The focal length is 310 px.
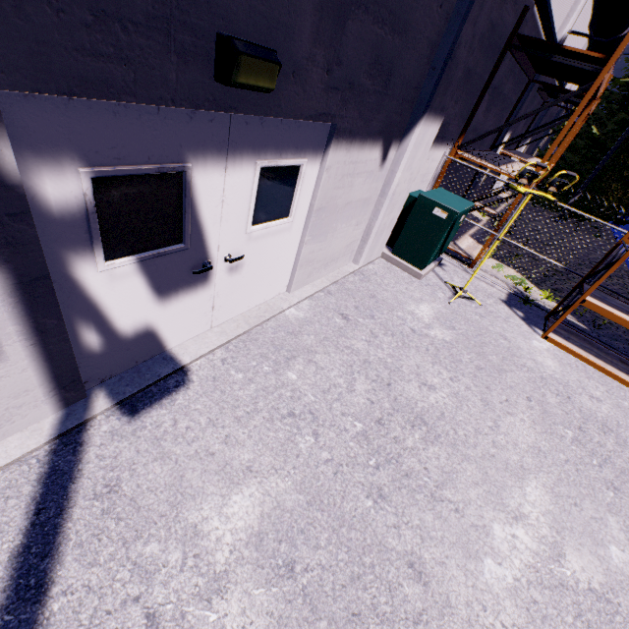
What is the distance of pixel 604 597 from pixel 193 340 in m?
4.95

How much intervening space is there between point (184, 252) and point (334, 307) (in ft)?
9.26

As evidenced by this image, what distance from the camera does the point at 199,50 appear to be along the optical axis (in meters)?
2.07

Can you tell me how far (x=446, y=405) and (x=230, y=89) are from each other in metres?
4.28

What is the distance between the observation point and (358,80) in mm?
3471

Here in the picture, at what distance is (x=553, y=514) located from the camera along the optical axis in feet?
11.5

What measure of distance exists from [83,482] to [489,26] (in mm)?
8368

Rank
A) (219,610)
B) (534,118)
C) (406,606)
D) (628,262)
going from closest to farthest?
(219,610) → (406,606) → (628,262) → (534,118)

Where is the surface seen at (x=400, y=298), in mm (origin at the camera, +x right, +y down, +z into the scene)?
(1674, -316, 6121)

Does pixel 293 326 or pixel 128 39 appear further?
pixel 293 326

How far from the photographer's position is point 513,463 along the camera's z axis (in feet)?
12.7

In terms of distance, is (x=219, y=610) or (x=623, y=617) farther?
(x=623, y=617)

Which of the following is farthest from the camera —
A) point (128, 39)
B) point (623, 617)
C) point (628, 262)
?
point (628, 262)

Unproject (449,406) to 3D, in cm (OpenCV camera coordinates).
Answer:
(185, 126, 430)

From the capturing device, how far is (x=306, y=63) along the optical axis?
2.80m

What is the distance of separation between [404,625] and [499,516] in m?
1.55

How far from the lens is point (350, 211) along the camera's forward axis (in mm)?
5180

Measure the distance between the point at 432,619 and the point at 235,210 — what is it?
3988mm

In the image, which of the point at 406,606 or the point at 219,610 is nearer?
the point at 219,610

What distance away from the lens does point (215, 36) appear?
2.10 m

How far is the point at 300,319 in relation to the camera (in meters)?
4.82

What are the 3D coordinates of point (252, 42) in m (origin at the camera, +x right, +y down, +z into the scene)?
(-0.44, -1.91, 2.21)

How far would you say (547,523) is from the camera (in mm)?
3391
